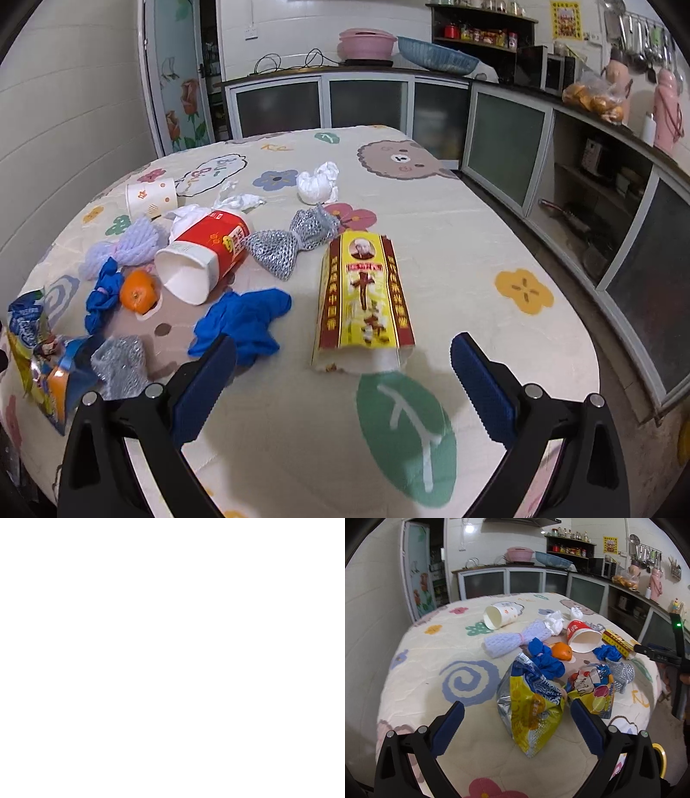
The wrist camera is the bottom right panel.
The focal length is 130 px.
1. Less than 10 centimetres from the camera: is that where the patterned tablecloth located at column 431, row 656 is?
No.
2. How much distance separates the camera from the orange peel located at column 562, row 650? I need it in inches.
~10.0 inches.
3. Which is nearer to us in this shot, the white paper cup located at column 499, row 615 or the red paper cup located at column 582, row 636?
The red paper cup.
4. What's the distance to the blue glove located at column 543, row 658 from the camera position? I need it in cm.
~22.9 centimetres.
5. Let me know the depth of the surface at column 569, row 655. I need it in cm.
~25.4 centimetres.
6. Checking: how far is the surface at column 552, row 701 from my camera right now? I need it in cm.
~14.3 centimetres.
